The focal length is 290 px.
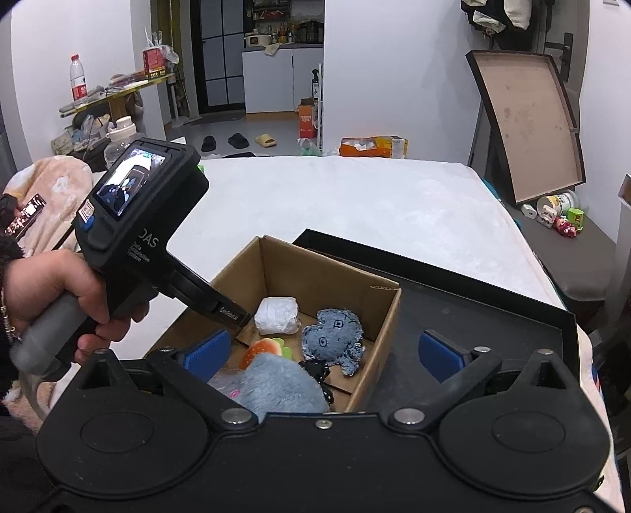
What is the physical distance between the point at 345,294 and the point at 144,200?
0.676 feet

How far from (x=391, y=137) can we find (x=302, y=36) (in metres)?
1.80

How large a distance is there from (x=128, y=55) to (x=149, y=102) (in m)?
0.38

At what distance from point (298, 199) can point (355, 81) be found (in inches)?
45.33

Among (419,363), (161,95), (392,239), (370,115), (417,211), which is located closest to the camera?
(419,363)

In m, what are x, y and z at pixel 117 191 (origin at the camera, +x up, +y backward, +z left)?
(0.041, -0.144, 0.125)

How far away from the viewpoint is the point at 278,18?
224.0 cm

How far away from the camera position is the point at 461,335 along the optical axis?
0.32 m

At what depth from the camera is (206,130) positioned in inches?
96.80

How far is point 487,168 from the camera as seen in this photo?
683 mm

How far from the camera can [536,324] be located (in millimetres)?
319

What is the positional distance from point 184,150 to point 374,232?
15.11 inches

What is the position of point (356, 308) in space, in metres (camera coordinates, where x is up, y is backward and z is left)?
(-0.050, -0.293, -0.033)

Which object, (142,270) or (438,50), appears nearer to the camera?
(142,270)

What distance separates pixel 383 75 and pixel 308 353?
1.52 metres

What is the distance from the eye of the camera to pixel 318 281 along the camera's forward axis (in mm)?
298

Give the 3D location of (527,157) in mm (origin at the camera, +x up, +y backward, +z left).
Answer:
(269, -607, -539)

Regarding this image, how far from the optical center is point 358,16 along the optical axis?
111.0 cm

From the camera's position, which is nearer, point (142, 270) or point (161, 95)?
point (142, 270)

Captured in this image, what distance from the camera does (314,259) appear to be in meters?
0.28

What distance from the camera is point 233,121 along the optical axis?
259.7cm

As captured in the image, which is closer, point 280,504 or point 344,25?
point 280,504

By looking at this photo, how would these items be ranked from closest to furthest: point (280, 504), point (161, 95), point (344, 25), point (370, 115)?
point (280, 504) → point (344, 25) → point (370, 115) → point (161, 95)
